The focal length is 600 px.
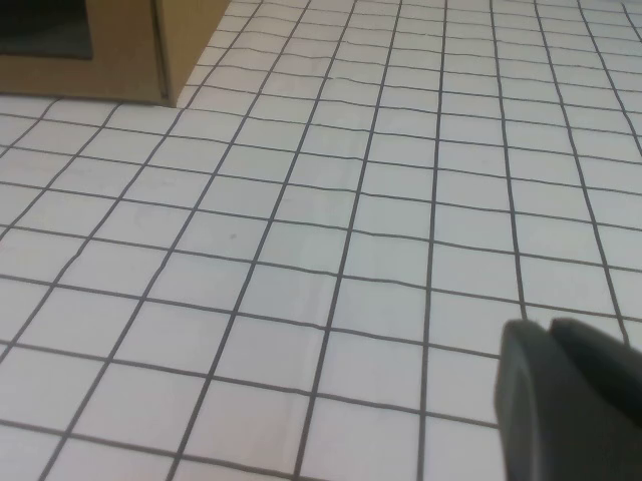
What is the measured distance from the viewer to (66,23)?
17.36 inches

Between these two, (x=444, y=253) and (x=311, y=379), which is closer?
(x=311, y=379)

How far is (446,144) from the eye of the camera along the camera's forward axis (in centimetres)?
43.1

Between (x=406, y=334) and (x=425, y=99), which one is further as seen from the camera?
(x=425, y=99)

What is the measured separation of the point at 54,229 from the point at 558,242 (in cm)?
28.8

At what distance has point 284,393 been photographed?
10.47 inches

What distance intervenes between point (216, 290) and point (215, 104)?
204 millimetres

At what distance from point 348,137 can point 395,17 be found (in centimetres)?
24.4

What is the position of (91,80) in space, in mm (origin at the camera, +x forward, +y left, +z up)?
(448, 162, 123)

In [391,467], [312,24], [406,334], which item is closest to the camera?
[391,467]

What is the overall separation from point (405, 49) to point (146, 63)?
0.794 feet

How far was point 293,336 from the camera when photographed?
0.291 metres

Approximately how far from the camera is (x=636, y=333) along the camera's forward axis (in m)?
0.300

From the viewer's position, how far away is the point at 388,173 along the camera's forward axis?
401mm

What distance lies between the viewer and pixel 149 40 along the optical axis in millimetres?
421

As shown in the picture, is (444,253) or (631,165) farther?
(631,165)

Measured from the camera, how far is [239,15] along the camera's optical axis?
608 mm

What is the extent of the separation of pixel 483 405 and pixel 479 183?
0.174 metres

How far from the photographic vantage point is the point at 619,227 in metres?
0.363

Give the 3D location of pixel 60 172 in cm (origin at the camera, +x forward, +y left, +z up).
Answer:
(39.1, 16.1, 4.8)

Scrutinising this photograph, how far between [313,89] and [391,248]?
0.200 m

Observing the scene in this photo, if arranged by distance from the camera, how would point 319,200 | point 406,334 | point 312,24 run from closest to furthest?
point 406,334 < point 319,200 < point 312,24

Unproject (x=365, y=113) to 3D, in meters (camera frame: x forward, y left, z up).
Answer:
(0.463, -0.040, 0.102)
